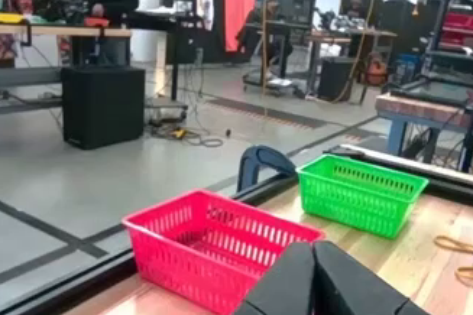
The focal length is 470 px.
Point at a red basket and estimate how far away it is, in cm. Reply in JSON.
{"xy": [209, 242], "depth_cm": 48.8}
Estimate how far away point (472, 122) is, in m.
1.65
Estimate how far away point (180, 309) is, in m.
0.39
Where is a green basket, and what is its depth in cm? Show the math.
Pixel: (360, 194)
Endpoints: (300, 179), (410, 209)
Size in pixels = sqrt((410 - 300)^2 + (209 - 179)^2) = 114 px
Physical size ≈ 14.0 cm
Distance from the camera = focal length * physical size / size in pixels = 470 * 14.0 / 114 = 57.7 cm
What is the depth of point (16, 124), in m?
3.82
